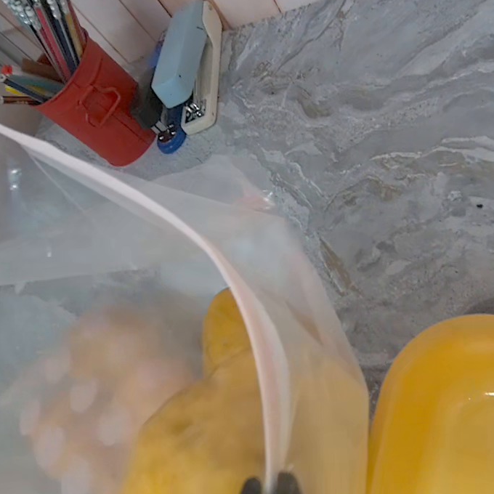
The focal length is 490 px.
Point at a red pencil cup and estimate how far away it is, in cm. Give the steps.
Position in the image: (90, 107)
Edges: (70, 78), (154, 140)
Size in the image = sqrt((154 - 70)^2 + (140 - 78)^2) = 104 px
Actual size ≈ 11.0 cm
Depth = focal length * actual size / size in the image = 490 * 11.0 / 104 = 51.8 cm
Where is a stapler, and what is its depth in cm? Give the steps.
Position in the image: (187, 67)
Edges: (183, 130), (188, 3)
Size in the image = sqrt((188 - 183)^2 + (130 - 3)^2) = 127 px
Actual size ≈ 13.6 cm
Depth = focal length * actual size / size in the image = 490 * 13.6 / 127 = 52.5 cm
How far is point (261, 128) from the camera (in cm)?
49.2
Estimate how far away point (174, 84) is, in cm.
49.2
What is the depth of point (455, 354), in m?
0.261
